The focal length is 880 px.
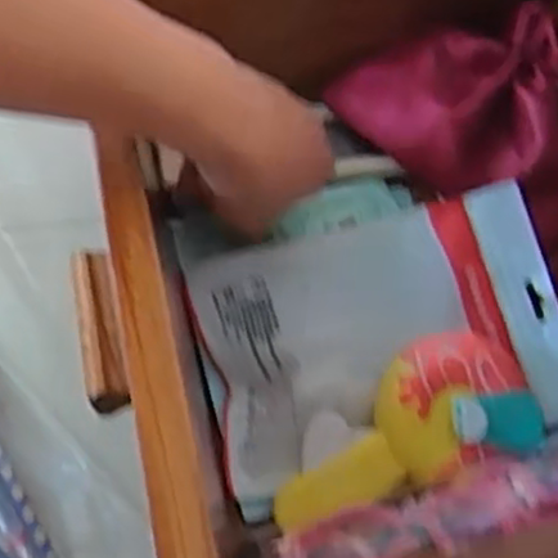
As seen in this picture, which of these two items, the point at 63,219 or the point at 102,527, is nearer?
the point at 102,527

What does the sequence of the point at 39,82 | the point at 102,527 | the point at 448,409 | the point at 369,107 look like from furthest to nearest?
the point at 369,107 > the point at 102,527 > the point at 448,409 > the point at 39,82

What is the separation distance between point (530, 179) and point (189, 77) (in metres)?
0.221

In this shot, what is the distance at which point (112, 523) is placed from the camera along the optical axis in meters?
0.448

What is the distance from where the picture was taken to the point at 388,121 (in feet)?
1.661

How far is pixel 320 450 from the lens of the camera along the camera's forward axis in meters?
0.410

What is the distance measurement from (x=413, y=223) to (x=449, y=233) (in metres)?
0.025

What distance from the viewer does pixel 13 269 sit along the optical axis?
56.6 cm

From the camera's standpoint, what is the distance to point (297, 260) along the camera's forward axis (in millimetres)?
448

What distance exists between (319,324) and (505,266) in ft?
0.346

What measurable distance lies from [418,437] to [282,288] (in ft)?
0.328

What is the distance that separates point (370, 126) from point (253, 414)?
0.190 m

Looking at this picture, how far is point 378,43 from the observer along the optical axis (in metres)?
0.506

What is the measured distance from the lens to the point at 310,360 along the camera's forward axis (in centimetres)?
42.3

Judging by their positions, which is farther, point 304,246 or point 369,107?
point 369,107

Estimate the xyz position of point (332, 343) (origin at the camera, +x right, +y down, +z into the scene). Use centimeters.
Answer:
(2.6, 3.1, 42.4)

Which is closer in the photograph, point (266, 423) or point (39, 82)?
point (39, 82)

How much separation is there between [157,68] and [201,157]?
0.177 feet

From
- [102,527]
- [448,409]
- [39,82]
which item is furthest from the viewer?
[102,527]

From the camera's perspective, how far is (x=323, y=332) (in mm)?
427

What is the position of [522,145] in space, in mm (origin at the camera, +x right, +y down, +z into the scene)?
(135, -73, 476)

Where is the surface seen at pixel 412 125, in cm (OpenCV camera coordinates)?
(7.6, -8.8, 49.8)

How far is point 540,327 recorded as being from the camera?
445 mm
